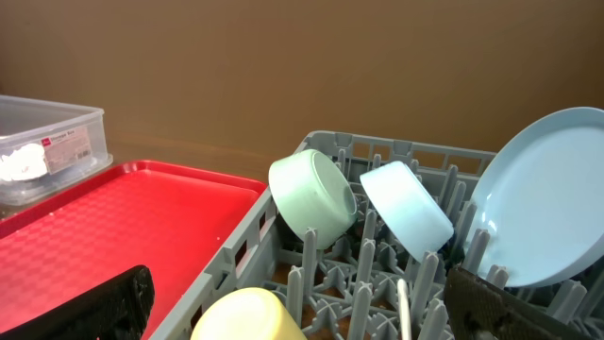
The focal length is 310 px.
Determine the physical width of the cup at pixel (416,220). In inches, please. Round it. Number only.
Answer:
2
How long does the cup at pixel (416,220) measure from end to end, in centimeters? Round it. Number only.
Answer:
10
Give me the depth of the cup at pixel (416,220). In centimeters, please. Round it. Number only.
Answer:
29
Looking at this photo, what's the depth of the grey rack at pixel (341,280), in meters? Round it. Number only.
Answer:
0.33
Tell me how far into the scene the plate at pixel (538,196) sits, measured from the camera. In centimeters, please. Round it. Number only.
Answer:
31
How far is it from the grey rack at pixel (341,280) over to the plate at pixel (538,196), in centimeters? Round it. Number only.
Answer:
22
